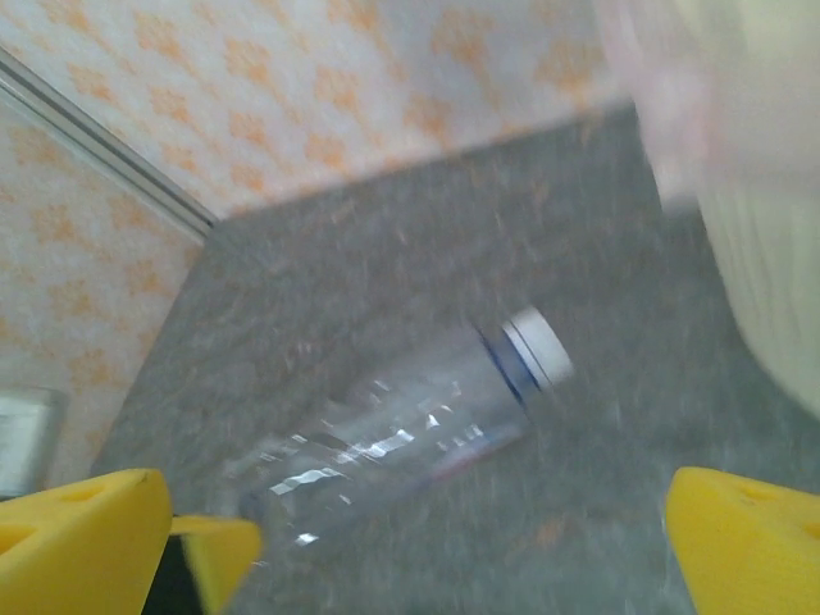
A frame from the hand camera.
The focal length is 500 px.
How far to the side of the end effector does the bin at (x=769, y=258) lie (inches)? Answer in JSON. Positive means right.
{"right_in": 4.6}

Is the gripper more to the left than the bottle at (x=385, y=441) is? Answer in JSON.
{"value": false}

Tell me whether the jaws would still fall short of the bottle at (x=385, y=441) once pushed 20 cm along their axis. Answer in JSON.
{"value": false}

